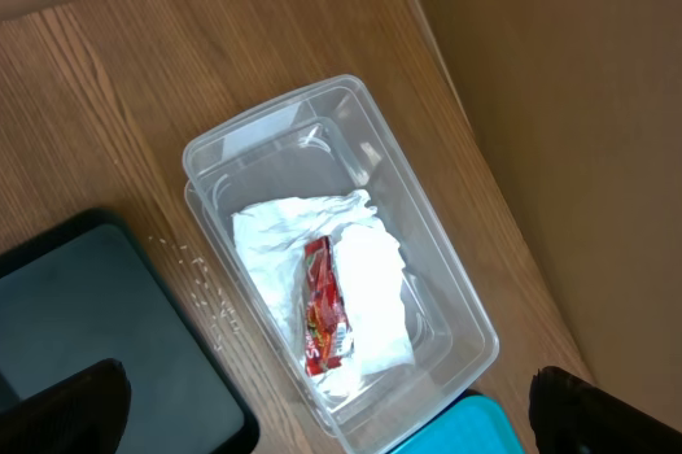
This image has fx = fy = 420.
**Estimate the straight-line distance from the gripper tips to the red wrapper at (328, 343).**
32 centimetres.

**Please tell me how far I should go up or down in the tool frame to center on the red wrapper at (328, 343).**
20 centimetres down.

